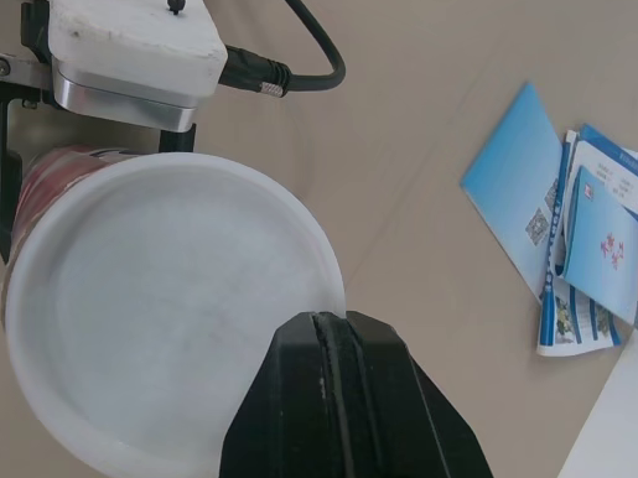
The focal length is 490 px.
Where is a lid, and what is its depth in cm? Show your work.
Pixel: (165, 320)
Opposite edges: (61, 442), (261, 174)
Apparent size = √((261 - 61)² + (442 - 174)²) = 334 px
True size ≈ 6.6 cm
Depth = focal length · true size / apparent size = 490 · 6.6 / 334 = 9.7 cm
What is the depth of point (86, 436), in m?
0.097
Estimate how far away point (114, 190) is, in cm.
9.0
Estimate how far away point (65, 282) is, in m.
0.092
